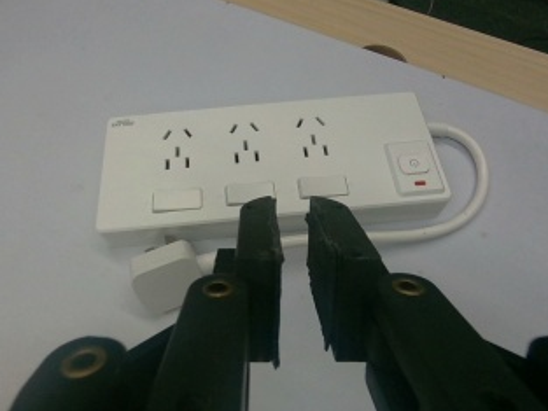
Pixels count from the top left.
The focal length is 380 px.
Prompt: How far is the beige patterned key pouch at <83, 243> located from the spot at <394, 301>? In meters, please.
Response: I can't answer that: there isn't a beige patterned key pouch in the photo.

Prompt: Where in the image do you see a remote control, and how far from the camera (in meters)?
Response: I'd need a view that shows the remote control, and this one doesn't.

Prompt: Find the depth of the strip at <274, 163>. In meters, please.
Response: about 0.239 m

